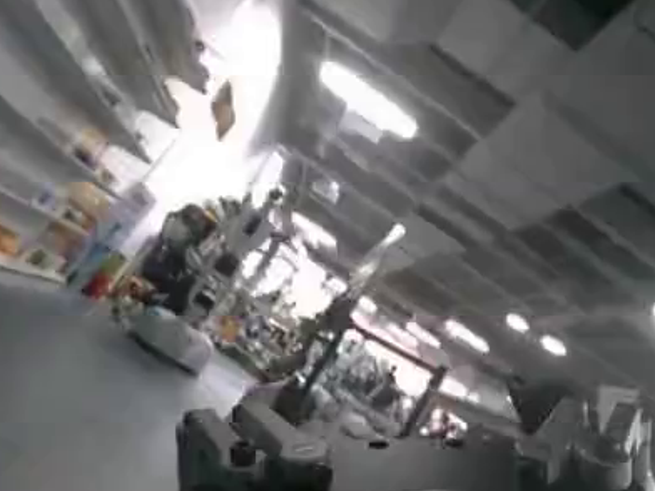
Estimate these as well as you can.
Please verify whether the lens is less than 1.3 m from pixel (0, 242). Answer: No
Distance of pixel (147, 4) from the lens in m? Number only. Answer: 3.09
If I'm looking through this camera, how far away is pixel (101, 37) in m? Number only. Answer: 3.10
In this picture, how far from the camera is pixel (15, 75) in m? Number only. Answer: 2.83
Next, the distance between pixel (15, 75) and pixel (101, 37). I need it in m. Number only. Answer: 0.50
